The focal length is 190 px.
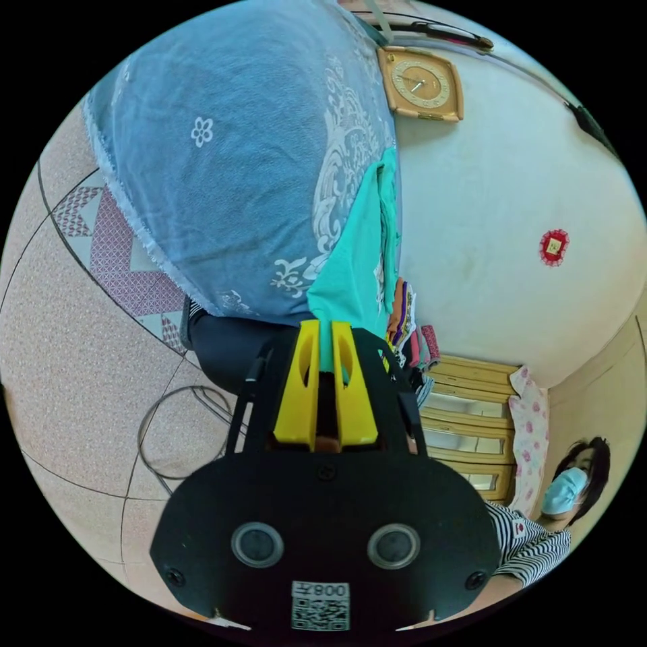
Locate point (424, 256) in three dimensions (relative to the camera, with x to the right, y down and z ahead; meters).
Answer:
(0.679, -0.488, 1.143)

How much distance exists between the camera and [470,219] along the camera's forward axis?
31.53 inches

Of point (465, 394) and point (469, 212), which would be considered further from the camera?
point (465, 394)

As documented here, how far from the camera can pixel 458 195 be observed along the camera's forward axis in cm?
72.8

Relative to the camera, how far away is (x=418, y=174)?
2.399 ft

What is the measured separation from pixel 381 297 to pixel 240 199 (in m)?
0.53

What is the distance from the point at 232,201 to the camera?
120 mm

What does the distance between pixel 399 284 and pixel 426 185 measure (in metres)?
0.66

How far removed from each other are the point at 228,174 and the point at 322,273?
0.12 m

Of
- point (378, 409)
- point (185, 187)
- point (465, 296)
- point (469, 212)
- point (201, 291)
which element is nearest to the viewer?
point (378, 409)

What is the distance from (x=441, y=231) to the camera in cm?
95.1

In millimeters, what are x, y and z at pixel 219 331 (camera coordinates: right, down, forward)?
(-219, 8, 355)

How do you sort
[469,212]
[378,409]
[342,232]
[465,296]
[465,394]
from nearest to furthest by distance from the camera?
[378,409] → [342,232] → [469,212] → [465,296] → [465,394]

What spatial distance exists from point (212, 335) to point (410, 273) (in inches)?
53.56

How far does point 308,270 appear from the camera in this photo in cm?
18.6

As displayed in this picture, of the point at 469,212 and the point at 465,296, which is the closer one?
the point at 469,212

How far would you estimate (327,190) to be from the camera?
0.475ft

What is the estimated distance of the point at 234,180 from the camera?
106mm

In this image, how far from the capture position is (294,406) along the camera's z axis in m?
0.07

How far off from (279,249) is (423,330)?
1724mm

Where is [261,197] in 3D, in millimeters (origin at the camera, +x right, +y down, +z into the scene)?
(-49, -99, 119)

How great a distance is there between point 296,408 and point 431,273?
146.6cm

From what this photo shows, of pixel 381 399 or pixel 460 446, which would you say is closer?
pixel 381 399
